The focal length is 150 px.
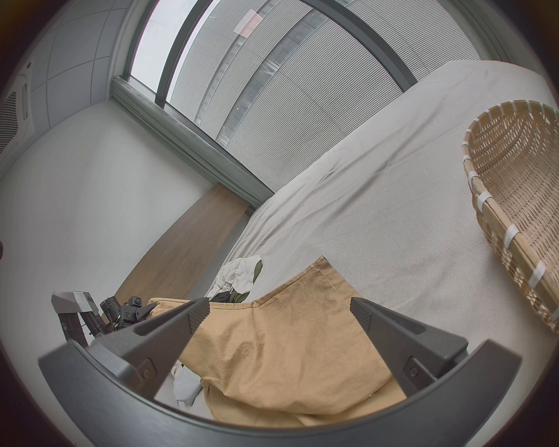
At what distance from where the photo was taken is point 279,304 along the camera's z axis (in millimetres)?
284

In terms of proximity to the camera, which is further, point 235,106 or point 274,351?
point 235,106

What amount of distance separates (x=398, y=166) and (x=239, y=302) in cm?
60.5

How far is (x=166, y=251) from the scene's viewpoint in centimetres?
87.7

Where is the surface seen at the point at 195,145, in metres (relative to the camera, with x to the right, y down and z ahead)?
(-0.736, -0.686, 1.134)

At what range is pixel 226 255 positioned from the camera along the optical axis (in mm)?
1156

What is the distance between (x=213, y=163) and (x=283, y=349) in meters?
1.39

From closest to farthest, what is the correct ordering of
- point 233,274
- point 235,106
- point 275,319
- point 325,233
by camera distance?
point 275,319
point 325,233
point 233,274
point 235,106

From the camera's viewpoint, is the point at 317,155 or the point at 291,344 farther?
the point at 317,155

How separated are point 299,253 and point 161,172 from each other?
4.809 ft

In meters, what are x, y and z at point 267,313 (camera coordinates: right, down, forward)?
(-0.023, 0.184, 0.282)

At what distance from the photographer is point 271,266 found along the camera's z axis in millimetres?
466

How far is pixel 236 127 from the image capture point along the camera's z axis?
1.11 meters

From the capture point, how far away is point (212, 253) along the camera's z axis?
3.505 feet

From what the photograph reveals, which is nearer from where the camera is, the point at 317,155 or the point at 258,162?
the point at 317,155

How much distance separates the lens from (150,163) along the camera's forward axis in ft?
3.57

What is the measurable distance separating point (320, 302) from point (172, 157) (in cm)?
175.7

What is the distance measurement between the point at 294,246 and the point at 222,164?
3.674ft

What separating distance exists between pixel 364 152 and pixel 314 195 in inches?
9.55

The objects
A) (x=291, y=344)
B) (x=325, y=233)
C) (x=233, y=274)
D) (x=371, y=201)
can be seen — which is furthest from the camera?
(x=233, y=274)

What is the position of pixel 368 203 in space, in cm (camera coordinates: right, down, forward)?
(19.3, -4.3, 29.4)

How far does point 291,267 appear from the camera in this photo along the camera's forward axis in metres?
0.38

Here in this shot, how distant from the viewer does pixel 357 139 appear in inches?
24.13
